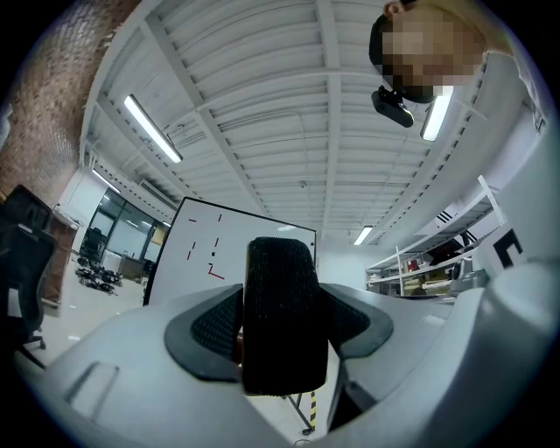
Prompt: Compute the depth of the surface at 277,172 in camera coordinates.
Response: About 228.2 cm.

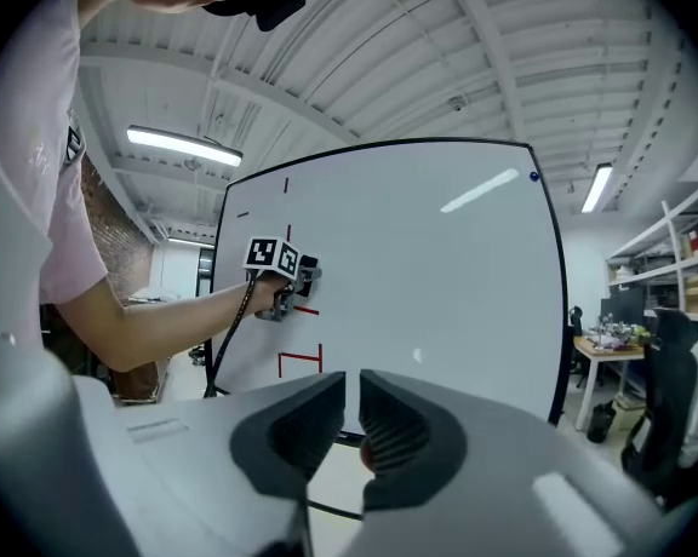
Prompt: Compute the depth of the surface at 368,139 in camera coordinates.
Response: About 178.8 cm.

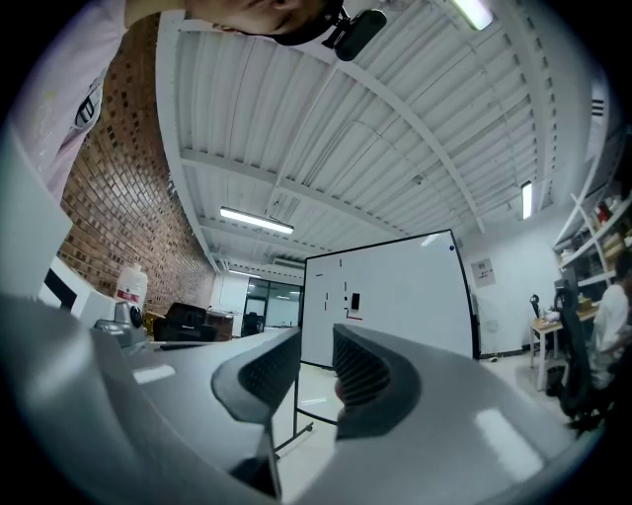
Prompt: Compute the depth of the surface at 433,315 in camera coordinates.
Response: About 72.1 cm.

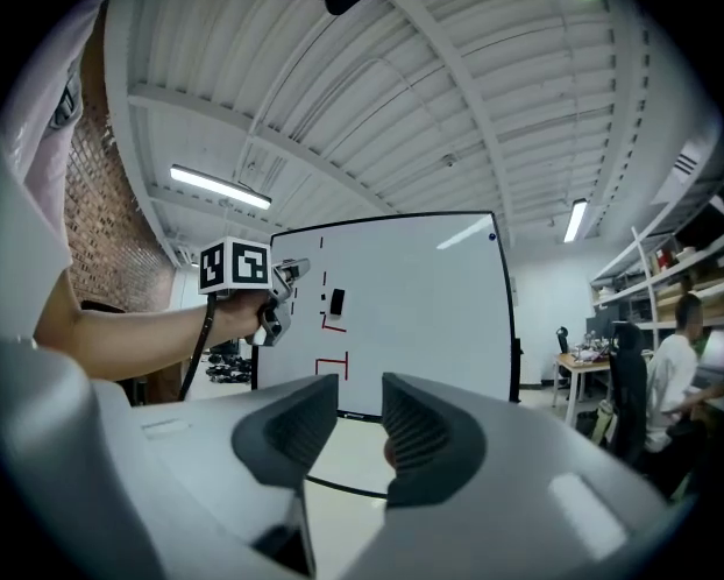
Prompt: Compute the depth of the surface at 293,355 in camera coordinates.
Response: About 77.8 cm.

